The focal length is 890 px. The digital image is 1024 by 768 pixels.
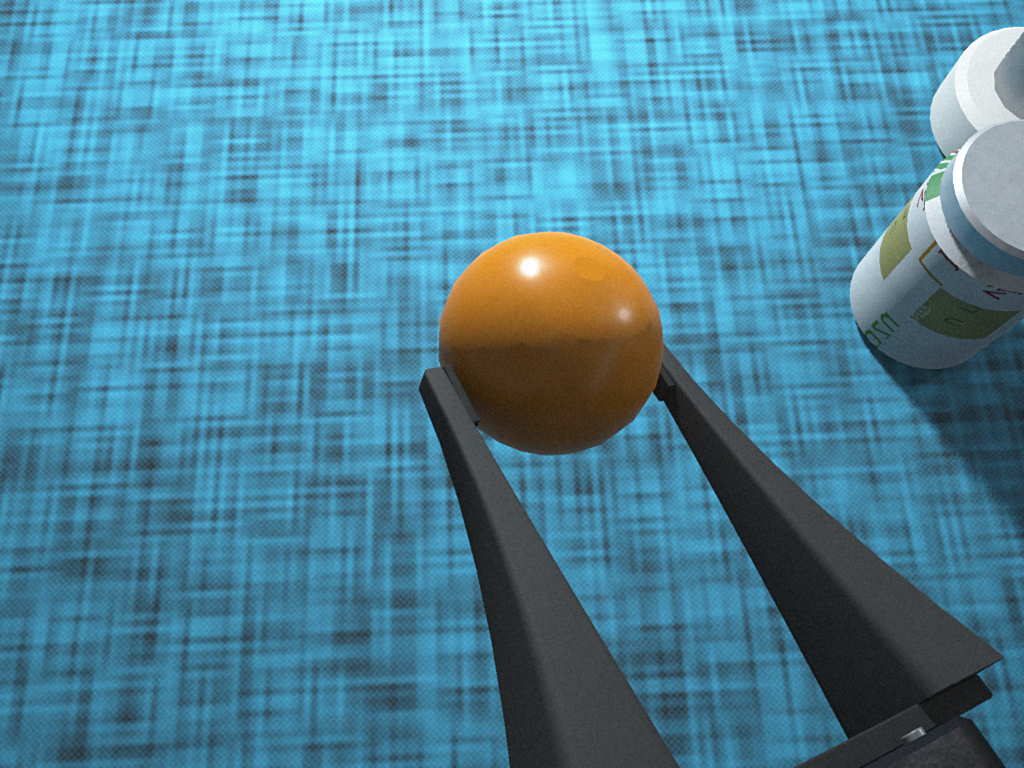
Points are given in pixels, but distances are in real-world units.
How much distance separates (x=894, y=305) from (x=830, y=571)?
0.689 feet

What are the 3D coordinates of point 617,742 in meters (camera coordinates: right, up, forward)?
(0.020, -0.067, 0.166)

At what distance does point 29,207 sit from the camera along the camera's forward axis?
17.57 inches

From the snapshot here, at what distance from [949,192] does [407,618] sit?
0.28 meters

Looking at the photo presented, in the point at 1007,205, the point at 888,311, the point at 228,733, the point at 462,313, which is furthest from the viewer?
the point at 888,311

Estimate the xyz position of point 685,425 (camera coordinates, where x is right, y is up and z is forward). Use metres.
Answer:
(0.049, -0.012, 0.254)

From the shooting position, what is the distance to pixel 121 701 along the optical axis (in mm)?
368

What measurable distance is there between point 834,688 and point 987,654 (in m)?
0.04

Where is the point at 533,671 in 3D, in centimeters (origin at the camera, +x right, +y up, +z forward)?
(0.4, -5.7, 17.6)

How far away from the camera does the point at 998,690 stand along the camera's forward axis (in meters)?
0.37

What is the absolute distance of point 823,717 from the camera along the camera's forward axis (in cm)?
36.8

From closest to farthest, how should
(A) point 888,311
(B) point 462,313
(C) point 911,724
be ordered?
(C) point 911,724 < (B) point 462,313 < (A) point 888,311

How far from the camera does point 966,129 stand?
1.433ft

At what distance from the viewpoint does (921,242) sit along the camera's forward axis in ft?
1.17

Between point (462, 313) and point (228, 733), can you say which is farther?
point (228, 733)

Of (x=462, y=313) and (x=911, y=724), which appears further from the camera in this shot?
(x=462, y=313)

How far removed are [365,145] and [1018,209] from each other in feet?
0.98

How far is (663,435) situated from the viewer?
1.342 ft

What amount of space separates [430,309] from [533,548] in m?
0.25

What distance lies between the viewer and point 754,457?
0.24m

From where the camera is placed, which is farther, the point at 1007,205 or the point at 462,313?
the point at 1007,205

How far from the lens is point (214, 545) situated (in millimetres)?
390

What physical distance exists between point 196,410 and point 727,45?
33.6 centimetres
